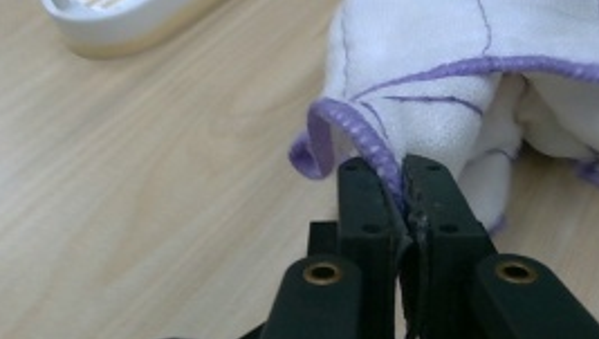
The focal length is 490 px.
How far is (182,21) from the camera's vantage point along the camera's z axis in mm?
274

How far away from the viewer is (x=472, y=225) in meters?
0.075

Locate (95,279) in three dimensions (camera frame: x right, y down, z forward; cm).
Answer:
(-7.4, 4.0, 18.6)

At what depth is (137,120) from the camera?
0.236m

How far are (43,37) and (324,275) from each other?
27.4 centimetres

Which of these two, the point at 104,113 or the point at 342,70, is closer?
the point at 342,70

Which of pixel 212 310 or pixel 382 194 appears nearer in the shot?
pixel 382 194

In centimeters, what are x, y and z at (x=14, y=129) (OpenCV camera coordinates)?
(-13.2, -1.9, 24.1)

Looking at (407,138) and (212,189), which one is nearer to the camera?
(407,138)

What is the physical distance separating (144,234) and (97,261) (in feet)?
0.062

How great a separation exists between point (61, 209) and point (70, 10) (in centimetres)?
10.7

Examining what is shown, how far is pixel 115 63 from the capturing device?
0.263 metres

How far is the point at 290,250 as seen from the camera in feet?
0.604

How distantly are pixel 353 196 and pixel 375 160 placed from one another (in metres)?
0.014

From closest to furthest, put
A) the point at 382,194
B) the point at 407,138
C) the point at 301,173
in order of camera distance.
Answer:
1. the point at 382,194
2. the point at 407,138
3. the point at 301,173

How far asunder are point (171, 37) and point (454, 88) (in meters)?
0.194

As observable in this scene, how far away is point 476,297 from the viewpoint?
67mm

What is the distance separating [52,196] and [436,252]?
18.6 centimetres

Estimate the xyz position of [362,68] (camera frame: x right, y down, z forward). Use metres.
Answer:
(0.019, -0.031, 0.147)

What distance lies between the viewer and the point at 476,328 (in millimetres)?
72

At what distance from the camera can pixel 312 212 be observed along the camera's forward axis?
0.193m

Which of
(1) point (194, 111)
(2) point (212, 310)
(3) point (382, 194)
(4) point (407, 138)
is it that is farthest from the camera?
(1) point (194, 111)

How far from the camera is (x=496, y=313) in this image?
0.061 meters
